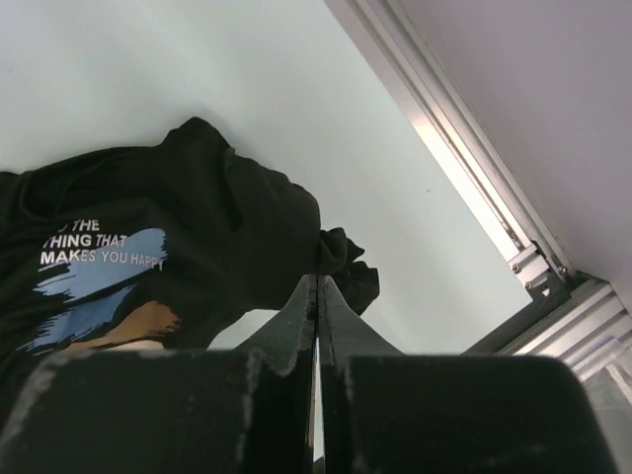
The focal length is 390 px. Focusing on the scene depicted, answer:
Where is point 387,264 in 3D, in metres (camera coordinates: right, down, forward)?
(0.078, 0.029, 0.452)

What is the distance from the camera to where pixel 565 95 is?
315mm

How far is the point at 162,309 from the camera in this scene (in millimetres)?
391

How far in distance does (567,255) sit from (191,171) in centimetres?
46.8

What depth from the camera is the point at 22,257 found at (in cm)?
40.5

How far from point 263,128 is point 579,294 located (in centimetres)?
43.5

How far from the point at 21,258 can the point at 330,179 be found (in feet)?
1.118

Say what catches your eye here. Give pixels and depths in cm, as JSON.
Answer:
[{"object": "aluminium frame rail", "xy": [475, 188], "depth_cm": 46.6}]

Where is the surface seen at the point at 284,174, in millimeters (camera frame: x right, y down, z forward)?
(-39, -72, 427)

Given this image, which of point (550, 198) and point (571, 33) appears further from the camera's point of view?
point (550, 198)

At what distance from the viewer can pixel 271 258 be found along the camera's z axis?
38.2 centimetres

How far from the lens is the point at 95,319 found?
416 mm

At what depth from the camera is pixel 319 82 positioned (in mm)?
414

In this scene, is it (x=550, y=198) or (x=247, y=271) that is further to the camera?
(x=550, y=198)

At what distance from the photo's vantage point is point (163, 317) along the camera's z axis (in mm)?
393

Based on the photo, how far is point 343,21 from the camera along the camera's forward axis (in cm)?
41.7

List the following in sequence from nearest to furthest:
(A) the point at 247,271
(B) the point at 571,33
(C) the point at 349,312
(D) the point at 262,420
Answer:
1. (D) the point at 262,420
2. (C) the point at 349,312
3. (B) the point at 571,33
4. (A) the point at 247,271

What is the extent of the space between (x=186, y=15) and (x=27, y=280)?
1.072 feet
